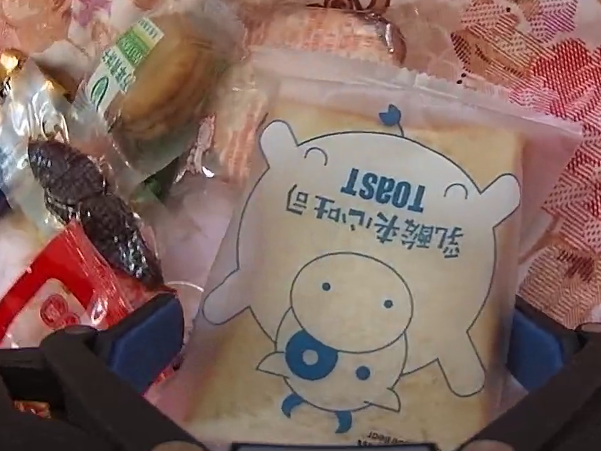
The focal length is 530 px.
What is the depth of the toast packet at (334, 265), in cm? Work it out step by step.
Real size ≈ 7.0 cm
Edges: (226, 235), (510, 314)
Size in the image = √((510 - 226)² + (314 - 235)²) = 295 px
Depth = focal length · real size / size in the image = 530 · 7.0 / 295 = 12.6 cm
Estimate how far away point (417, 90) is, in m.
0.13
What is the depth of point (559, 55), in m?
0.17
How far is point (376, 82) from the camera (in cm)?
13.3
